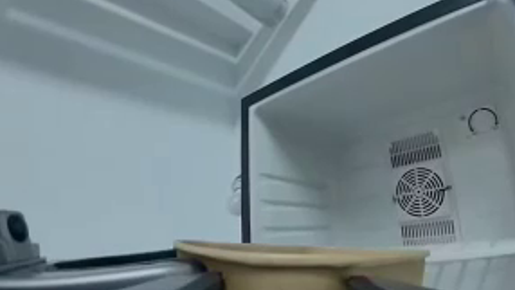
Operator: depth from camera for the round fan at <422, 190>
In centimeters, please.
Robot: 42.4 cm
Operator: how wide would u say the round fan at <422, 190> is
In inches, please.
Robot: 3.2 in
